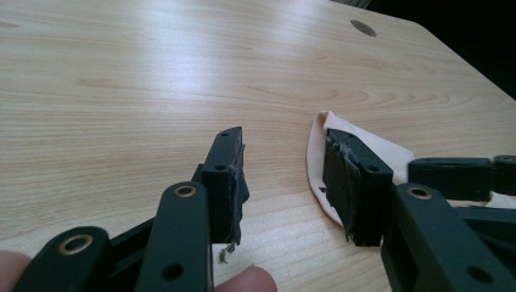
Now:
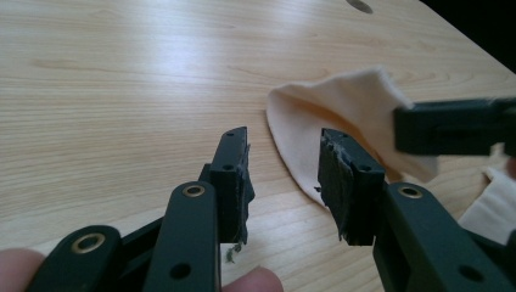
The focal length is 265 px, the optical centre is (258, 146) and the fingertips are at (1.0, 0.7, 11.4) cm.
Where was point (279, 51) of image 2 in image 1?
[292, 72]
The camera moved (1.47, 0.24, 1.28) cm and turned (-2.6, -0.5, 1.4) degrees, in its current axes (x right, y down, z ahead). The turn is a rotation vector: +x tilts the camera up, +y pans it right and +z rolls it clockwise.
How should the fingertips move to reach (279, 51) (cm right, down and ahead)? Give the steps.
Match in image 1: (292, 72)
Lens distortion: small
Without the rotation = (292, 72) rotated by (2.6, 0.5, -1.4) degrees = (293, 58)
Disparity in x = 293 - 279 = 14 px
Pixels from centre = 293 - 258 = 35 px
Depth = (focal length × move right - pixels from centre × move ahead) / disparity = (265 × 1.47 - 35 × 1.28) / 14 = (389.55 - 44.8) / 14 = 344.75 / 14 = 24.6 cm
Right of the camera = (x - centre x) × depth / focal length = (279 - 258) × 24.6 / 265 = 1.9 cm
Down from the camera = (y - centre y) × depth / focal length = (51 - 146) × 24.6 / 265 = -8.8 cm
Offset = (right, down, depth) - fingertips = (1.9, -8.8, 24.6) - (1.0, 0.7, 11.4) = (0.9, -9.5, 13.2) cm
Would closing now pinch that exact spot? no
